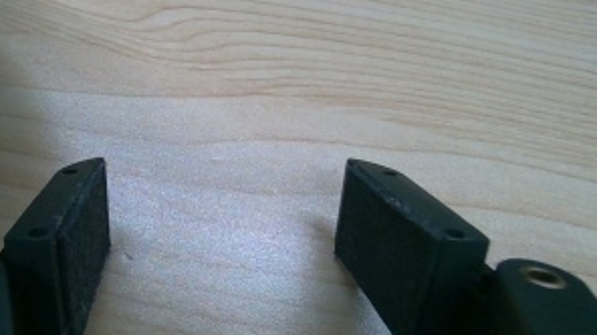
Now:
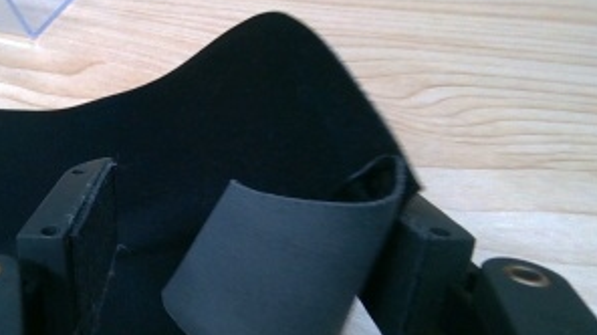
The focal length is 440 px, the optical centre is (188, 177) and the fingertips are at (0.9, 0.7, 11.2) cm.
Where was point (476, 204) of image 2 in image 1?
[195, 136]
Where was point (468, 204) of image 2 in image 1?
[187, 137]
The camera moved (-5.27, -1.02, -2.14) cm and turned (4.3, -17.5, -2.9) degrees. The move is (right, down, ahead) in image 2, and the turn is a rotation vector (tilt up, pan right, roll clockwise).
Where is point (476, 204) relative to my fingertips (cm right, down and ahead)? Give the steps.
In image 1: (195, 136)
Lens distortion: small
Without the rotation = (195, 136) rotated by (-4.3, 17.5, 2.9) degrees = (336, 172)
Disparity in x = 336 - 476 = -140 px
Pixels from centre = 336 - 188 = 148 px
Depth = (focal length * move right - pixels from centre * move ahead) / disparity = (440 * (-5.27) - 148 * (-2.14)) / (-140) = (-2318.8 - (-316.72)) / (-140) = -2002.08 / (-140) = 14.3 cm
Right of the camera = (x - centre x) * depth / focal length = (476 - 188) * 14.3 / 440 = 9.4 cm
Down from the camera = (y - centre y) * depth / focal length = (204 - 177) * 14.3 / 440 = 0.9 cm
Offset = (right, down, depth) - fingertips = (9.4, 0.9, 14.3) - (0.9, 0.7, 11.2) = (8.5, 0.2, 3.1) cm
Would closing now pinch that exact spot? no
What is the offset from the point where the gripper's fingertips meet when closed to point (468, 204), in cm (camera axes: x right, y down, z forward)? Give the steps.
In image 1: (187, 137)
Lens distortion: small
Without the rotation = (187, 137) rotated by (-4.3, 17.5, 2.9) degrees = (327, 173)
Disparity in x = 327 - 468 = -141 px
Pixels from centre = 327 - 188 = 139 px
Depth = (focal length * move right - pixels from centre * move ahead) / disparity = (440 * (-5.27) - 139 * (-2.14)) / (-141) = (-2318.8 - (-297.46)) / (-141) = -2021.34 / (-141) = 14.3 cm
Right of the camera = (x - centre x) * depth / focal length = (468 - 188) * 14.3 / 440 = 9.1 cm
Down from the camera = (y - centre y) * depth / focal length = (204 - 177) * 14.3 / 440 = 0.9 cm
Offset = (right, down, depth) - fingertips = (9.1, 0.9, 14.3) - (0.9, 0.7, 11.2) = (8.2, 0.2, 3.1) cm
Would closing now pinch that exact spot? no
